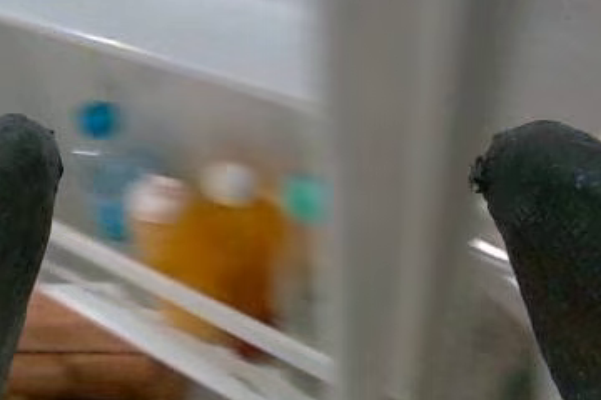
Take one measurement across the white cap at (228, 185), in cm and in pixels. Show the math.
Real size: about 3.1 cm
Edges: (228, 162), (228, 205)
Apparent size = 205 - 162 = 43 px
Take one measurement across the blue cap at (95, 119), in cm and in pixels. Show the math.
Real size: about 3.5 cm
Edges: (75, 119), (119, 119)
Apparent size = 119 - 75 = 44 px
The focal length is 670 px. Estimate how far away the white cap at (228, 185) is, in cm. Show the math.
Distance = focal length * real size / apparent size = 670 * 3.1 / 43 = 48.3 cm
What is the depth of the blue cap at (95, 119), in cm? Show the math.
Distance = focal length * real size / apparent size = 670 * 3.5 / 44 = 53.3 cm
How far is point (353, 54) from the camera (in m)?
0.273
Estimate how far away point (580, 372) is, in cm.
7.8
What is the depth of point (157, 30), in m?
0.387
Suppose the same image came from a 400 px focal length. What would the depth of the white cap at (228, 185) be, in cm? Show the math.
Distance = focal length * real size / apparent size = 400 * 3.1 / 43 = 28.8 cm
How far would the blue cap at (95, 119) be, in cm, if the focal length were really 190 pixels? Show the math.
Distance = focal length * real size / apparent size = 190 * 3.5 / 44 = 15.1 cm
